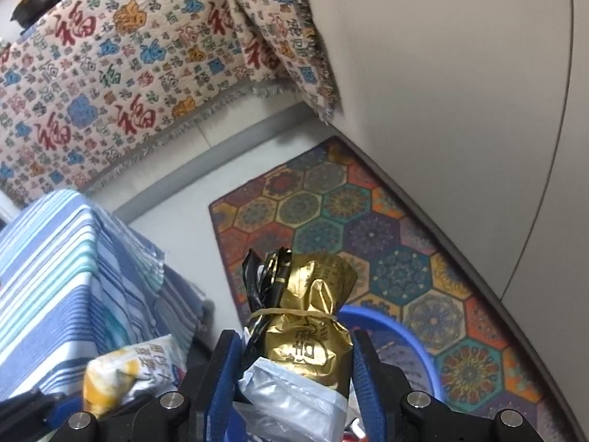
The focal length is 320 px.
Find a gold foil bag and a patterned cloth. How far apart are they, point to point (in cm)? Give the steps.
Gold foil bag: pixel (313, 345), depth: about 10.6 cm
Patterned cloth: pixel (204, 13), depth: about 67.4 cm
Difference in the image plane: about 74.9 cm
Depth difference = 67.4 - 10.6 = 56.8 cm
Total distance = sqrt(difference in the image plane^2 + depth difference^2) = sqrt(74.9^2 + 56.8^2) = 94.0 cm
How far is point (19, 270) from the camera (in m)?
0.322
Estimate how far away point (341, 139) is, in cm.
98.2
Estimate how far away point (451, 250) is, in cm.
58.7
